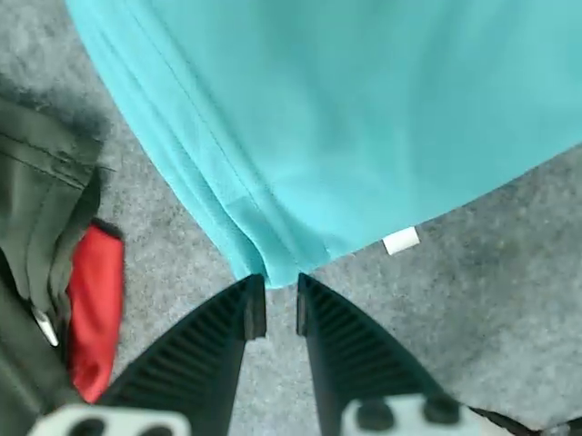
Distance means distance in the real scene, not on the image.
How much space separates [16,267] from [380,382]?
11.2cm

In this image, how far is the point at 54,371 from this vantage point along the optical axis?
142 mm

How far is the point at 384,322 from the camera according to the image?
19.2 cm

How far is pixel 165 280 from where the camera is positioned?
0.569 ft

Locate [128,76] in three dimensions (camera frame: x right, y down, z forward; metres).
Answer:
(-0.051, -0.046, 0.138)

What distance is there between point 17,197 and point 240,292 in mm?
74

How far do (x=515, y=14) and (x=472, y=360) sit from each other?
15.4 centimetres

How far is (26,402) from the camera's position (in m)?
0.14

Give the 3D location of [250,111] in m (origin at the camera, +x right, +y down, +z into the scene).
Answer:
(-0.012, -0.037, 0.148)

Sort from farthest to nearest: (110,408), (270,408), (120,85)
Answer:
1. (270,408)
2. (120,85)
3. (110,408)

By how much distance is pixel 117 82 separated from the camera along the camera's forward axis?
138mm

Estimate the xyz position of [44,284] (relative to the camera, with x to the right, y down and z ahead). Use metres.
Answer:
(-0.076, 0.022, 0.132)

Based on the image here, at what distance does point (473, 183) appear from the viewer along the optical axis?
16.3 cm

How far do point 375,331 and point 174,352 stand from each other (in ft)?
0.16

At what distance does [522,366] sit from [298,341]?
0.12 meters

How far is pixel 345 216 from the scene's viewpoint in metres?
0.16

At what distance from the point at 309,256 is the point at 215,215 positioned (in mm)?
41

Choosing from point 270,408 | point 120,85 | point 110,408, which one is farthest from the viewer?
point 270,408

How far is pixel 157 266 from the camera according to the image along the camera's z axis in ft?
0.56

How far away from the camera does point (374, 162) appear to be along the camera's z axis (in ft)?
0.52

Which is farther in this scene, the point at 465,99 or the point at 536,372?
the point at 536,372
